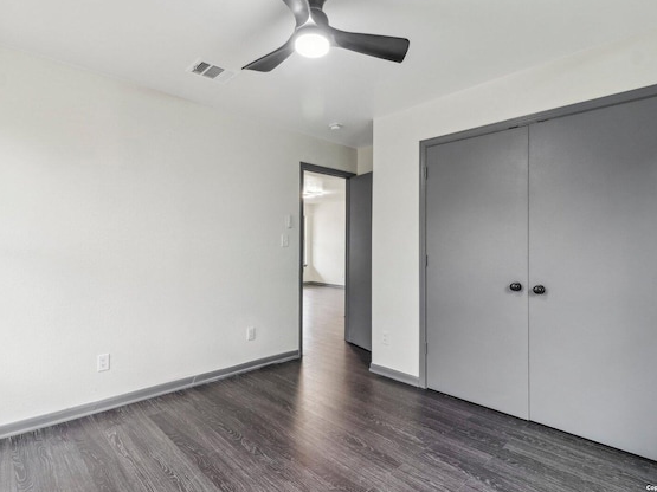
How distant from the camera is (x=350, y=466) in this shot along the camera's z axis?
199 centimetres

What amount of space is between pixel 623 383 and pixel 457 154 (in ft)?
6.13

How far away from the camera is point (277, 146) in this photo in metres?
3.71

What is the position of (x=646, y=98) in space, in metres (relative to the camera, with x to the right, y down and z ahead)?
(1.83, -0.85, 2.12)

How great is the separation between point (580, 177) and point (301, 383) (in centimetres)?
263

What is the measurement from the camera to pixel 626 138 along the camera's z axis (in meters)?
2.18

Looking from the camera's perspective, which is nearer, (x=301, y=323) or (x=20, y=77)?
(x=20, y=77)

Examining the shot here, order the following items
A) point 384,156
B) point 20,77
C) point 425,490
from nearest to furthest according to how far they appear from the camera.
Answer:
1. point 425,490
2. point 20,77
3. point 384,156

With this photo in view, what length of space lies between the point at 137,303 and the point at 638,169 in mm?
3474

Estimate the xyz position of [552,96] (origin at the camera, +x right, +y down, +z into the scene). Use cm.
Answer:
(150, -101, 245)

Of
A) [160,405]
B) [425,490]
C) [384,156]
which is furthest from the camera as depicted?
[384,156]

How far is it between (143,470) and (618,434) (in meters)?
2.76

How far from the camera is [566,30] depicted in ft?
6.87

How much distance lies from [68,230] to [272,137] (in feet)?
6.63

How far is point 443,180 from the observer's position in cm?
300

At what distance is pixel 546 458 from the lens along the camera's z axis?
83.3 inches

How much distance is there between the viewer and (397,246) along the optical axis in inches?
130

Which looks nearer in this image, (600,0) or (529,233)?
(600,0)

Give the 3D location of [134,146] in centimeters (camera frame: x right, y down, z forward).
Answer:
(-151, -78, 272)

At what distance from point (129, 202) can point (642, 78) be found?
346 cm

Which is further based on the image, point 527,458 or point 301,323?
point 301,323

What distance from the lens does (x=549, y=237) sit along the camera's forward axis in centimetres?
245

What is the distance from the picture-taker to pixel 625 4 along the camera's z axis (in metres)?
1.88
